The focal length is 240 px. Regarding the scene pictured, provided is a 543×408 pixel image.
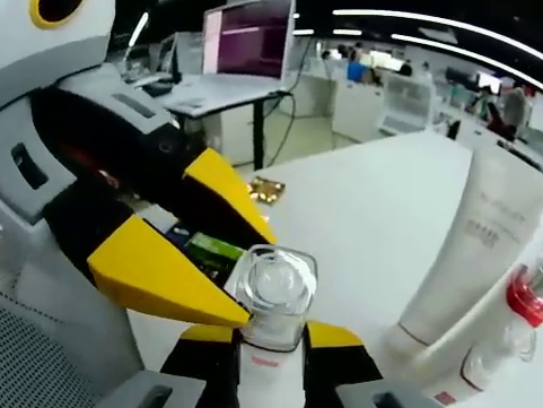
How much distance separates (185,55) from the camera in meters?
3.486

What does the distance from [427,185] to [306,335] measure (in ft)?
1.556

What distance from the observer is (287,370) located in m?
0.162

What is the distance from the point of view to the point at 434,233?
0.999 ft

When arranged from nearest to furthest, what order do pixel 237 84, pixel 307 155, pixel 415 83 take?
pixel 237 84 → pixel 415 83 → pixel 307 155

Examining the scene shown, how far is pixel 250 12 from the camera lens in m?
0.470

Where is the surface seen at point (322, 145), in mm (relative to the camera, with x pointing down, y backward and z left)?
(-650, -2547, -558)

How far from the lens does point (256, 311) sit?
0.249 feet

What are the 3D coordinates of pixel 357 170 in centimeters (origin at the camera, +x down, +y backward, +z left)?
(-7.0, -46.8, -17.6)

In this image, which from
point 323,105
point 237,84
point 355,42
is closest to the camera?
point 237,84

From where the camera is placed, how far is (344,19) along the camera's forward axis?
3701mm

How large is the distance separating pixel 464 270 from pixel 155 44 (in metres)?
5.076

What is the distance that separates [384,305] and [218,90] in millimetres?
522

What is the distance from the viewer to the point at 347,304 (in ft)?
0.709

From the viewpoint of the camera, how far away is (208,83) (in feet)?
1.900

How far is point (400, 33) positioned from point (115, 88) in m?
5.319

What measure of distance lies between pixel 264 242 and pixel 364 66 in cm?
300.8

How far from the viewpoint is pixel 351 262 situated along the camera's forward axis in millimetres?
263

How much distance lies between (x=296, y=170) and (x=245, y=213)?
37.8 centimetres

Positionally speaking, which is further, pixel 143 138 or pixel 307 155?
pixel 307 155

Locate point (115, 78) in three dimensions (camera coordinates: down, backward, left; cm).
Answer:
(-6.3, -8.9, 7.8)

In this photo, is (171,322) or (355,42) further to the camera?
(355,42)

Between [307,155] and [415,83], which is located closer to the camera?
[415,83]
